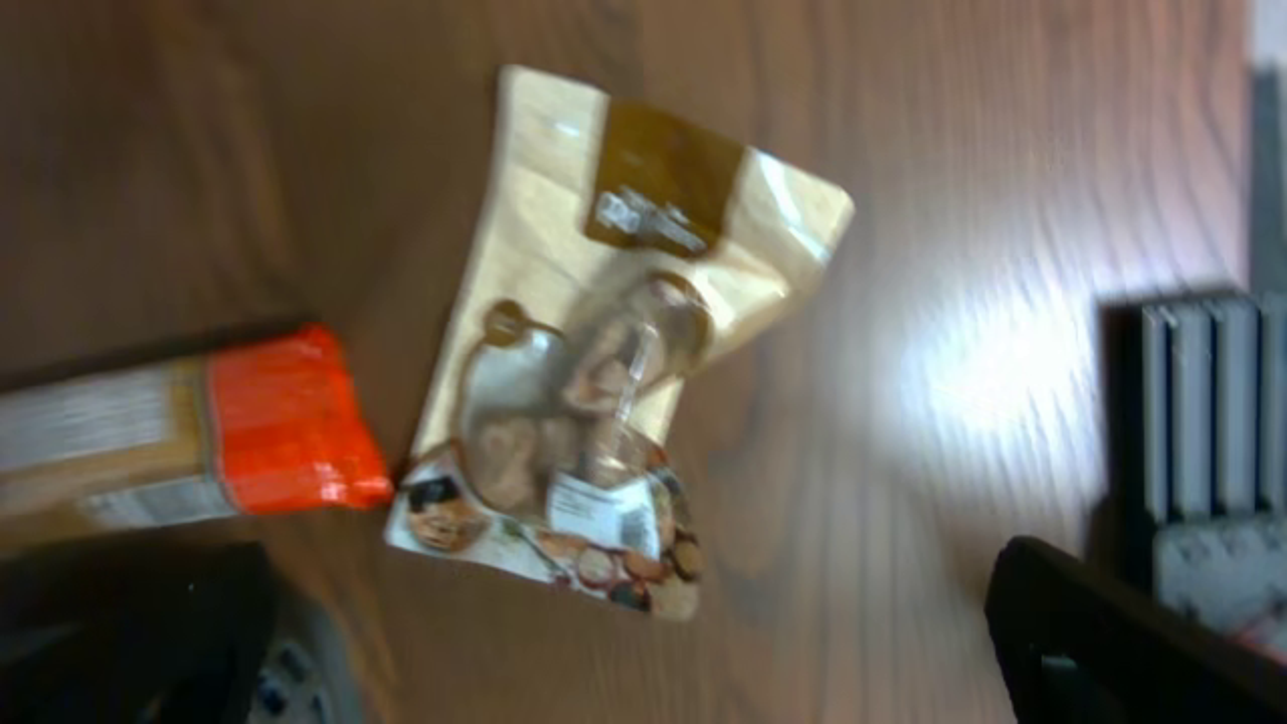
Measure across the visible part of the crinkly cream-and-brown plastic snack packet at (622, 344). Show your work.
Physical size ≈ 21.2 cm
Opposite edges: (559, 583), (683, 121)
Size in the image = √((683 − 559)² + (583 − 121)²) = 478 px
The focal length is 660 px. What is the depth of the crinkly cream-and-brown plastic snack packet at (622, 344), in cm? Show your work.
Depth = focal length × physical size ÷ size in the image = 660 × 21.2 ÷ 478 = 29.3 cm
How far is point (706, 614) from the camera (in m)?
0.34
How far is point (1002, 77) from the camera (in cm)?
29.3
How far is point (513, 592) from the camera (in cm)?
34.3
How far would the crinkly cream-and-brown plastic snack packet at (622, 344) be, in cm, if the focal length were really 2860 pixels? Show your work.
Depth = focal length × physical size ÷ size in the image = 2860 × 21.2 ÷ 478 = 126.8 cm
